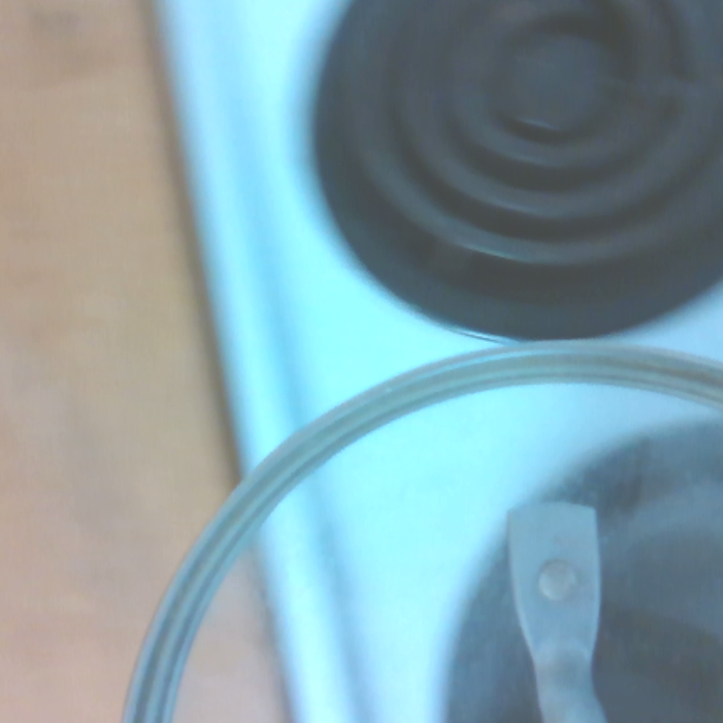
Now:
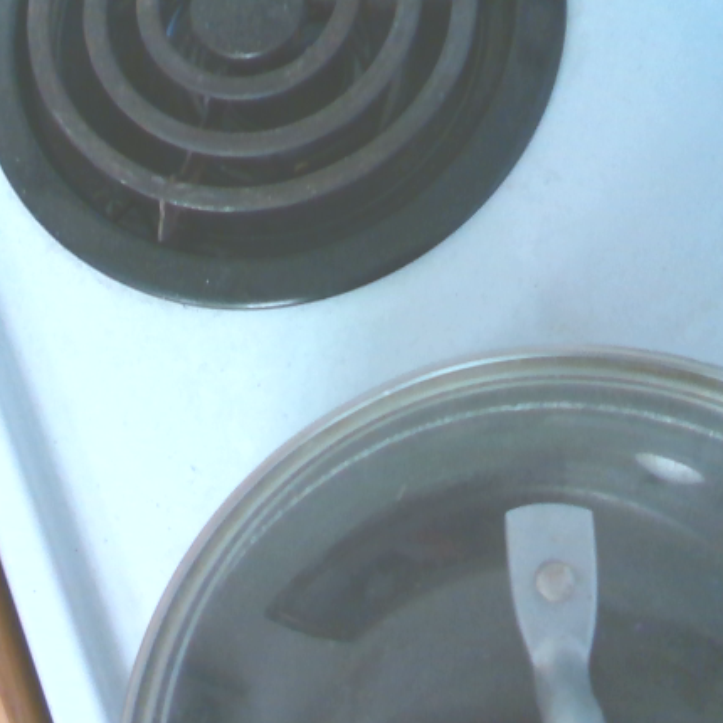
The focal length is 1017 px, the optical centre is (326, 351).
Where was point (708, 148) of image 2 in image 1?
out of view
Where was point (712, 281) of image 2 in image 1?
out of view
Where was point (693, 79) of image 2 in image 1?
out of view
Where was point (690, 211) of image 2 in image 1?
out of view
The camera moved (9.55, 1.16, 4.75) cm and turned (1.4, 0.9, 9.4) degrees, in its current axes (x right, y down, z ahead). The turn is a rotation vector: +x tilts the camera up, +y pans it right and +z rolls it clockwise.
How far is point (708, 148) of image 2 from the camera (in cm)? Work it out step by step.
Same point in image 1: out of view, so can't triangulate
Estimated depth: about 29.6 cm
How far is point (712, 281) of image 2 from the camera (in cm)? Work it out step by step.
Same point in image 1: out of view, so can't triangulate
Estimated depth: about 28.9 cm
